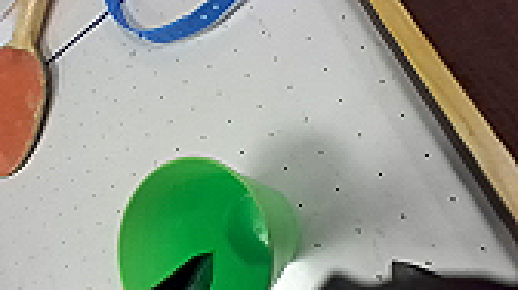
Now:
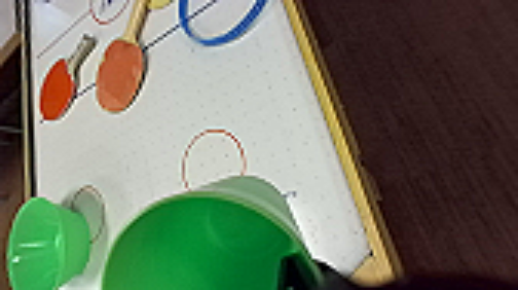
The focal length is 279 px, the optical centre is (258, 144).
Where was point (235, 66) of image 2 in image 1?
[220, 75]
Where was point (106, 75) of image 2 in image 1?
out of view
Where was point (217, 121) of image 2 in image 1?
hidden
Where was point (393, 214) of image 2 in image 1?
hidden
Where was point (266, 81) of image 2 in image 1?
[294, 102]
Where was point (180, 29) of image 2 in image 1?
[109, 18]
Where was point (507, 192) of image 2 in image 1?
out of view
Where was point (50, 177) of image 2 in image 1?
out of view
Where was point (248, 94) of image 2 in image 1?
[253, 131]
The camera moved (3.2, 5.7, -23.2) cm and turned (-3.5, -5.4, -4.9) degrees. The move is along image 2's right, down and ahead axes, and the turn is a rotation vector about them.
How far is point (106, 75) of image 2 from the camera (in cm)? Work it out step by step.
Match in image 1: out of view, so can't triangulate
Depth by eye ≈ 60.5 cm
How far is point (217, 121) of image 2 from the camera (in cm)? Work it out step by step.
Match in image 1: hidden, so can't triangulate
Depth by eye ≈ 45.5 cm
